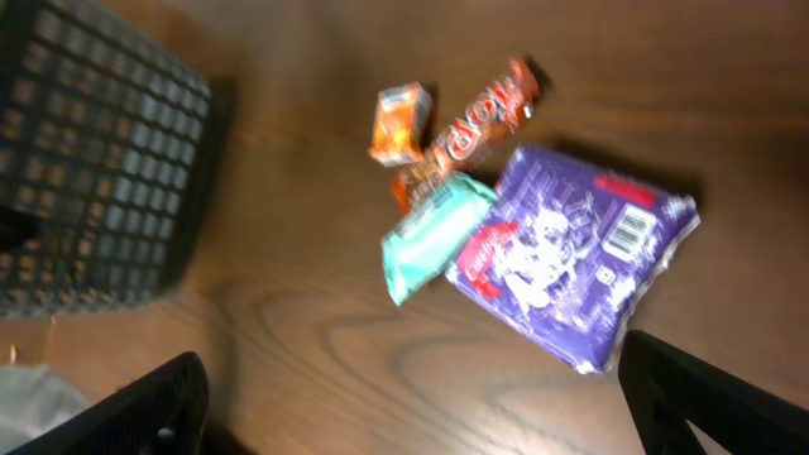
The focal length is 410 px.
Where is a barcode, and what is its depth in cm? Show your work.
Location: (627, 238)
Edges: (617, 256), (643, 210)
Span in the image = √((643 - 617)² + (256 - 210)²) = 53 px
Real span ≈ 3.3 cm
Distance = focal length · real span / span in the image = 410 · 3.3 / 53 = 25.5 cm
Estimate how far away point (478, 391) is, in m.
0.34
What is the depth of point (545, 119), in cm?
35.8
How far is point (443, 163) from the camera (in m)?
0.38
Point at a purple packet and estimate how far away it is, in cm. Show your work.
Location: (558, 266)
Edges: (518, 330), (615, 174)
Span in the image = √((615 - 518)² + (330 - 174)²) = 184 px
Real span ≈ 12.3 cm
Distance = focal length · real span / span in the image = 410 · 12.3 / 184 = 27.4 cm
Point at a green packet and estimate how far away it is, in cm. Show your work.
Location: (422, 244)
Edges: (386, 278), (486, 187)
Span in the image = √((486 - 386)² + (278 - 187)²) = 135 px
Real span ≈ 11.8 cm
Distance = focal length · real span / span in the image = 410 · 11.8 / 135 = 35.8 cm
